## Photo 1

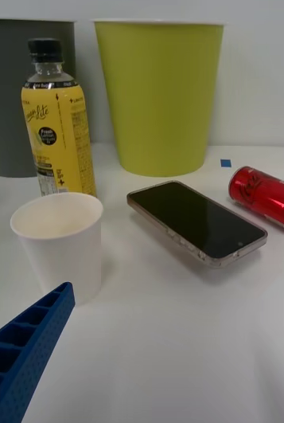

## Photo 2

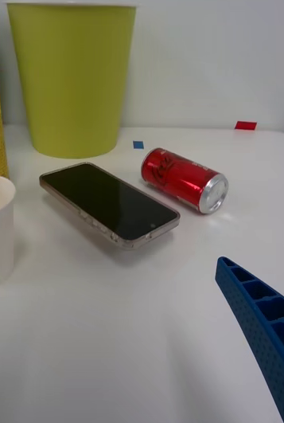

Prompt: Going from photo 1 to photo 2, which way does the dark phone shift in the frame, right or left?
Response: Left

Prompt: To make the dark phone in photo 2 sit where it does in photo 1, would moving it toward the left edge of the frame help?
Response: No

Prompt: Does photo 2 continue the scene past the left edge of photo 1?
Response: No

